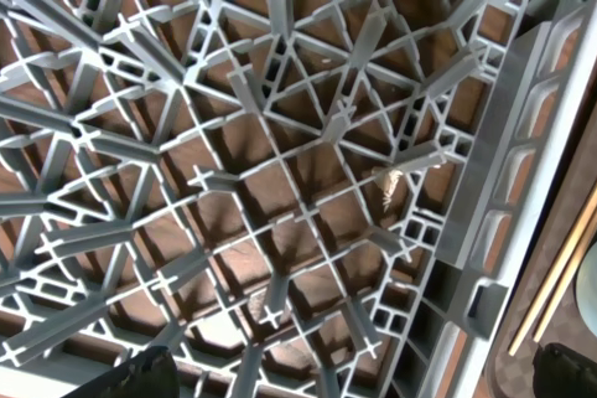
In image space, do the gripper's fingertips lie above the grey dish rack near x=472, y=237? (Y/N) N
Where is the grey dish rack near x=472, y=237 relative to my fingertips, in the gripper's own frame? 2.9 inches to the right, 1.8 inches down, 6.0 inches forward
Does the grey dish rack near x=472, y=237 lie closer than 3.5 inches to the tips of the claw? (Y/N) N
